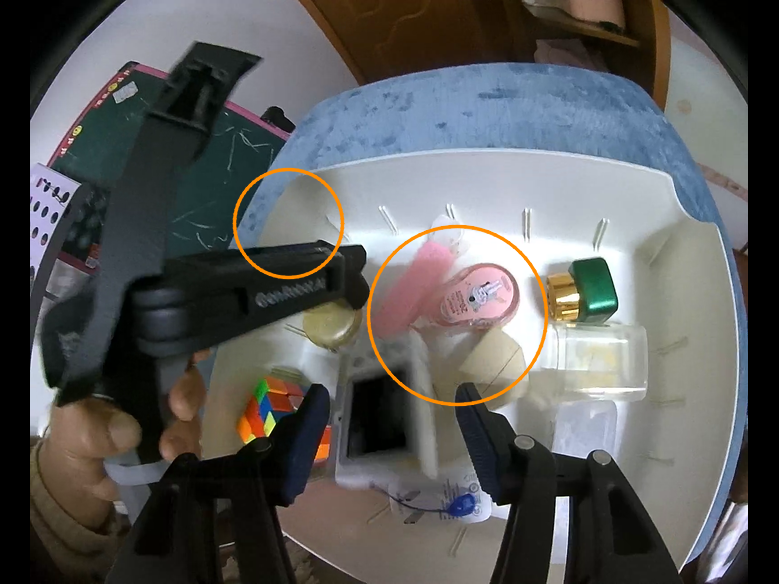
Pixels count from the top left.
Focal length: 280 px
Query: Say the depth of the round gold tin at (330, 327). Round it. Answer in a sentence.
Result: The camera depth at the round gold tin at (330, 327) is 22 cm.
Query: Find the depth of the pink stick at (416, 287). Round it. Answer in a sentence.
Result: Along the camera's viewing axis, the pink stick at (416, 287) is 20 cm out.
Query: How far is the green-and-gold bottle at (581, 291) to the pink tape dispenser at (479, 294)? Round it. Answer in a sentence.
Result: Between the green-and-gold bottle at (581, 291) and the pink tape dispenser at (479, 294), the distance is 7 cm.
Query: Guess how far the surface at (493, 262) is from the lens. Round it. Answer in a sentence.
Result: The surface at (493, 262) has a depth from the camera of 20 cm.
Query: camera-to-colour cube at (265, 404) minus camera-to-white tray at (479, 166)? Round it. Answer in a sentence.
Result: The distance from the camera to the colour cube at (265, 404) exceeds that to the white tray at (479, 166) by 2 cm.
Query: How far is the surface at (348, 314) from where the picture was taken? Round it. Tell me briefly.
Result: The camera depth at the surface at (348, 314) is 22 cm.
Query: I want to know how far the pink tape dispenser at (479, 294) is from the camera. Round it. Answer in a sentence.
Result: The depth of the pink tape dispenser at (479, 294) is 18 cm.
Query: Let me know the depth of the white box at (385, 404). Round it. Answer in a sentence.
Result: Measured from the camera, the white box at (385, 404) is 15 cm away.
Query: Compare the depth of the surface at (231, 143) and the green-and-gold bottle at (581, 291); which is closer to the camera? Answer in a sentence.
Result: Of the two, the surface at (231, 143) and the green-and-gold bottle at (581, 291), the one nearest the camera is the green-and-gold bottle at (581, 291).
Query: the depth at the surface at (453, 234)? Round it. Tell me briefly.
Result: The surface at (453, 234) is at a depth of 19 cm.
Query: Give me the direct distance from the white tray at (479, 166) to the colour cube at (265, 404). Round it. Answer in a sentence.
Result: A string stretched from the white tray at (479, 166) to the colour cube at (265, 404) would measure 21 cm.
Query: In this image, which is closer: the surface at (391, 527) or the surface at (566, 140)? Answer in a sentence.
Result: Between the surface at (391, 527) and the surface at (566, 140), the lens is nearest to the surface at (391, 527).
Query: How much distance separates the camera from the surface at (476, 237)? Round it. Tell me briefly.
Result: The camera depth at the surface at (476, 237) is 21 cm.
